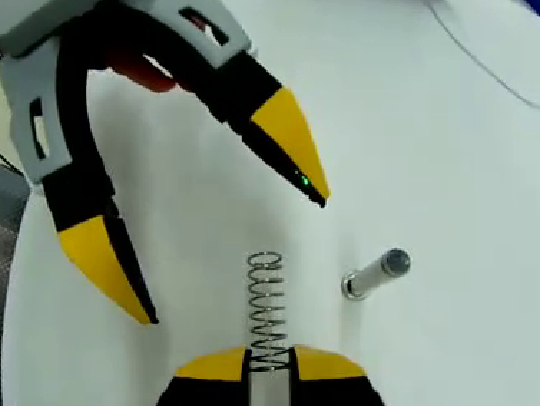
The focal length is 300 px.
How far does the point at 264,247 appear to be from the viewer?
6.66 inches

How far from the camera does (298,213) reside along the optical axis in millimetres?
179

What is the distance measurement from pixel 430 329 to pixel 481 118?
197 millimetres

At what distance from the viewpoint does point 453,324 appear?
0.493 feet

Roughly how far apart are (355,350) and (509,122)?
262 millimetres

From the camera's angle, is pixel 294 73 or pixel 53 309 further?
pixel 294 73

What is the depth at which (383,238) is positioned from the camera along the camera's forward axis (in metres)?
0.173

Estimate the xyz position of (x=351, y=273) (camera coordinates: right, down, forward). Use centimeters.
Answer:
(4.6, 4.0, 16.4)

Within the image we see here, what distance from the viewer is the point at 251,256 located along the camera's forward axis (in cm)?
16.7

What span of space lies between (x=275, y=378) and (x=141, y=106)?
20.8 centimetres

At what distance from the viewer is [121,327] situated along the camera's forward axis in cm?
14.6

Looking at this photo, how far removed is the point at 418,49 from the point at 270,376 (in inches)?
12.51

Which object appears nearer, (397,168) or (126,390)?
(126,390)

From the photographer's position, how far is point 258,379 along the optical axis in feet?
0.455

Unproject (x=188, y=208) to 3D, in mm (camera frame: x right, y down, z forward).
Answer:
(-49, 3, 178)

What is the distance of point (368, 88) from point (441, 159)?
0.083 meters

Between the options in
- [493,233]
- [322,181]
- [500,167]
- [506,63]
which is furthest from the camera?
[506,63]

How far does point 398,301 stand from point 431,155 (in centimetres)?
11.2

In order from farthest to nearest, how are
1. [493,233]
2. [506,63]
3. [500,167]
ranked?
[506,63], [500,167], [493,233]

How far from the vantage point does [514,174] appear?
0.199 metres

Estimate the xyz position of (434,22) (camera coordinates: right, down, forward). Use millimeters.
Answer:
(208, -229, 292)

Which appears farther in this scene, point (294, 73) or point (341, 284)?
point (294, 73)

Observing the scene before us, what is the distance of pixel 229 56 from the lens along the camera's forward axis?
108 mm
